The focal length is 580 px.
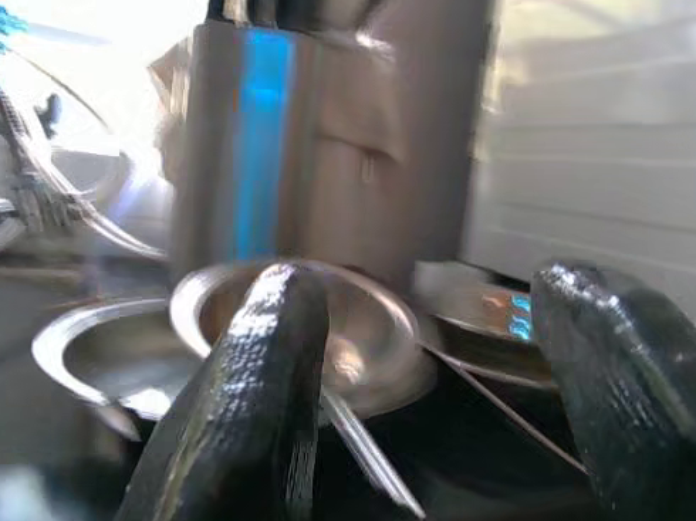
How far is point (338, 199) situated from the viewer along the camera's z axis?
2.056 ft

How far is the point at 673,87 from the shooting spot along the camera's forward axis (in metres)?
0.460

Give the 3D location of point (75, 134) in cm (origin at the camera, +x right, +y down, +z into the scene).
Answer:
(-30.5, -14.3, 64.4)

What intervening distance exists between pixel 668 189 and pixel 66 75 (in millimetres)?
626

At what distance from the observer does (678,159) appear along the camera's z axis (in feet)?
1.490

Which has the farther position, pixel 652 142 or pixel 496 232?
pixel 496 232

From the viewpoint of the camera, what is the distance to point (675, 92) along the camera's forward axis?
18.07 inches

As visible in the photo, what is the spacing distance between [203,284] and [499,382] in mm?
169

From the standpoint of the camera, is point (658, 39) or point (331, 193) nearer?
point (658, 39)

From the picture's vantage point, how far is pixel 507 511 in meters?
0.244

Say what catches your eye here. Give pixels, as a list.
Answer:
- spoon (365, 454)

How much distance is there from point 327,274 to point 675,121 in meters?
0.327

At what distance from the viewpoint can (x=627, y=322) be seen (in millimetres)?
69

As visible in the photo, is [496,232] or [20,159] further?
[496,232]

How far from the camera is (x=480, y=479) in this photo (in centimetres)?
26.5

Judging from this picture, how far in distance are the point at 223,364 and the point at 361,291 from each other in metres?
0.279

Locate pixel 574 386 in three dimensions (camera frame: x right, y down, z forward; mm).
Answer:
(33, 18, 82)

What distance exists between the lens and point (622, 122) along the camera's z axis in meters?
0.504
